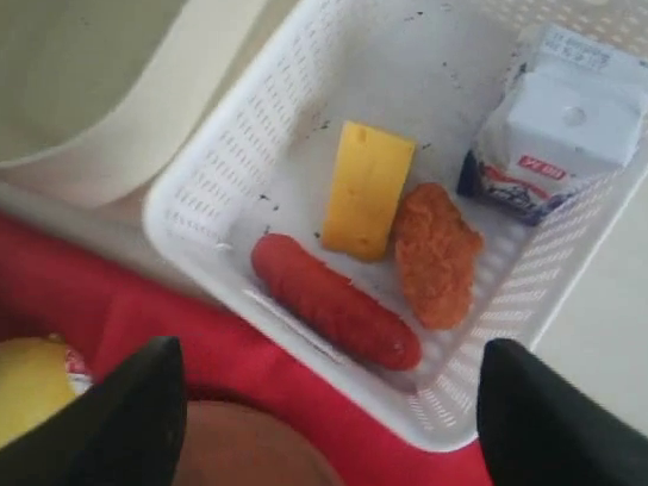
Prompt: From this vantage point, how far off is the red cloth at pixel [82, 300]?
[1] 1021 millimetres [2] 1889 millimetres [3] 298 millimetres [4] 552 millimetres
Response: [3] 298 millimetres

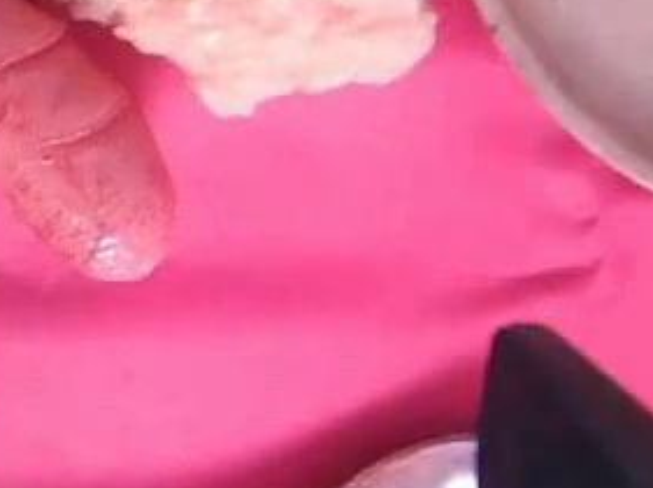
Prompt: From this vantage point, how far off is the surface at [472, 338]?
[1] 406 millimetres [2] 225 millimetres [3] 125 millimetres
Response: [2] 225 millimetres

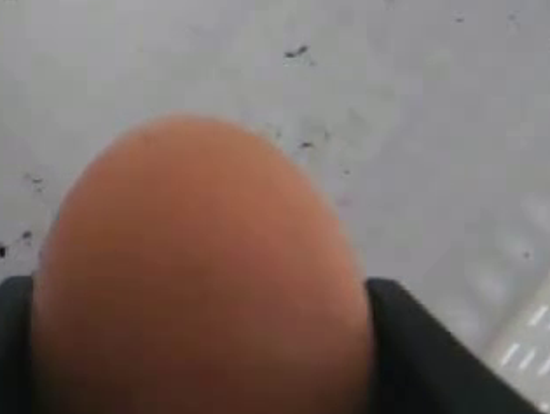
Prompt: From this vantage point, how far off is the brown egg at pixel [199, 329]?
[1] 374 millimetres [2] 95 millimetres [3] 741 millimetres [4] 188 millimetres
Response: [2] 95 millimetres

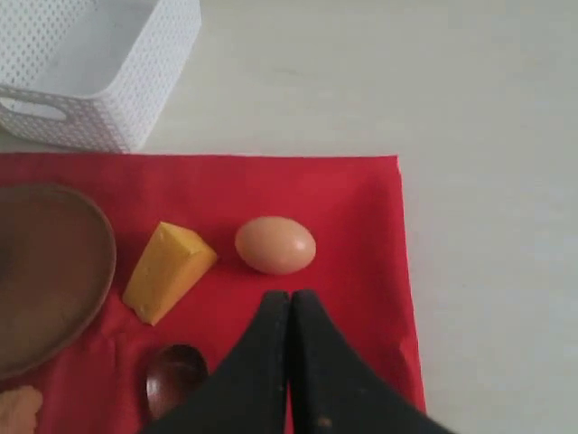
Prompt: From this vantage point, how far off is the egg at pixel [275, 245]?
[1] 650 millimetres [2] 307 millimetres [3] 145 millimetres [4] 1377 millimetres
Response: [2] 307 millimetres

